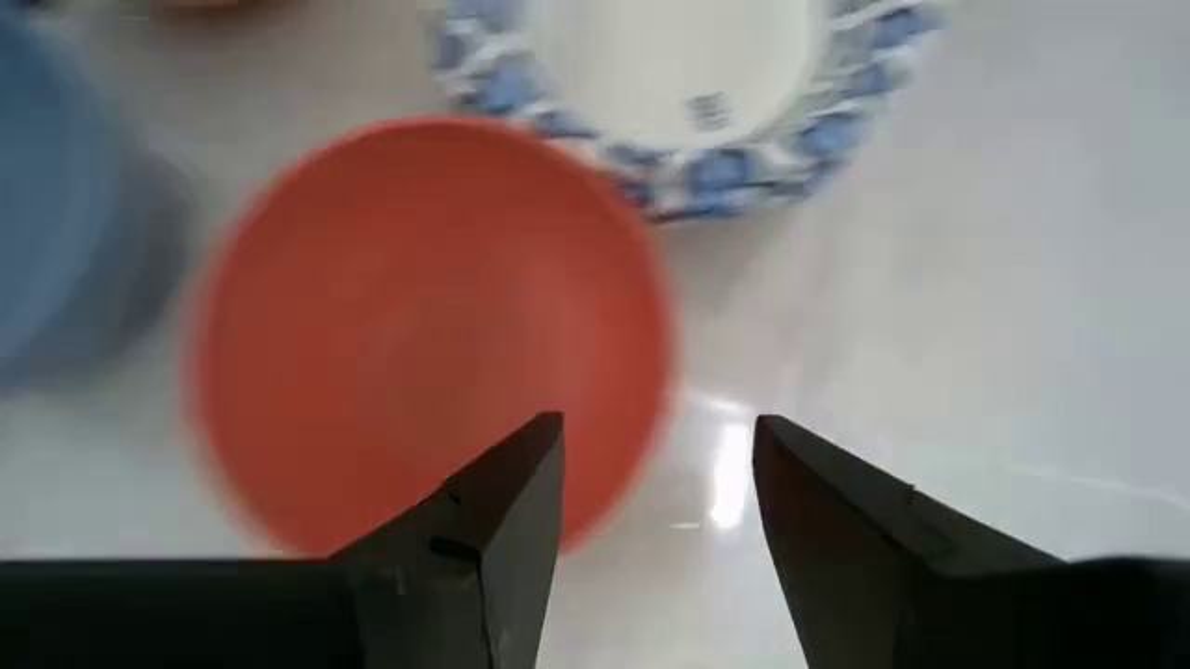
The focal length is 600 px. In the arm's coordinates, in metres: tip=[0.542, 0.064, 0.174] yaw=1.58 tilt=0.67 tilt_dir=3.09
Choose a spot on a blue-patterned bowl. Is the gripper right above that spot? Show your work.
Blue-patterned bowl: at (692, 179)
Where the gripper would land: (616, 483)
Error right in the picture ≈ 0.027 m
Error up in the picture ≈ 0.109 m
Picture right, in the arm's axes = (cos(yaw), sin(yaw)) = (cos(1.58), sin(1.58)) = (-0.009, 1.000)
Picture up, in the arm's axes = (-sin(yaw), cos(yaw)) = (-1.000, -0.009)
Move = error right × picture right + error up × picture up = 0.027 × (-0.009, 1.000) + 0.109 × (-1.000, -0.009) = (-0.109, 0.026) m
New position = tip + move = (0.542, 0.064) + (-0.109, 0.026) = (0.433, 0.090) m
Length of the move = √((-0.109)² + 0.026²) = 0.112 m
Lined up (within 0.02 m)? 0.112 ≥ 0.02, so no
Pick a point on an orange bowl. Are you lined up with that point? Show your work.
Orange bowl: at (436, 305)
Where the gripper would land: (616, 483)
Error right in the picture ≈ -0.075 m
Error up in the picture ≈ 0.077 m
Picture right, in the arm's axes = (cos(yaw), sin(yaw)) = (cos(1.58), sin(1.58)) = (-0.009, 1.000)
Picture up, in the arm's axes = (-sin(yaw), cos(yaw)) = (-1.000, -0.009)
Move = error right × picture right + error up × picture up = -0.075 × (-0.009, 1.000) + 0.077 × (-1.000, -0.009) = (-0.076, -0.076) m
New position = tip + move = (0.542, 0.064) + (-0.076, -0.076) = (0.466, -0.012) m
Length of the move = √((-0.076)² + (-0.076)²) = 0.107 m
Lined up (within 0.02 m)? 0.107 ≥ 0.02, so no
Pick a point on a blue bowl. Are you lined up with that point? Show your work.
Blue bowl: at (80, 235)
Where the gripper would land: (616, 483)
Error right in the picture ≈ -0.170 m
Error up in the picture ≈ 0.071 m
Picture right, in the arm's axes = (cos(yaw), sin(yaw)) = (cos(1.58), sin(1.58)) = (-0.009, 1.000)
Picture up, in the arm's axes = (-sin(yaw), cos(yaw)) = (-1.000, -0.009)
Move = error right × picture right + error up × picture up = -0.170 × (-0.009, 1.000) + 0.071 × (-1.000, -0.009) = (-0.069, -0.171) m
New position = tip + move = (0.542, 0.064) + (-0.069, -0.171) = (0.473, -0.107) m
Length of the move = √((-0.069)² + (-0.171)²) = 0.184 m
Lined up (within 0.02 m)? 0.184 ≥ 0.02, so no
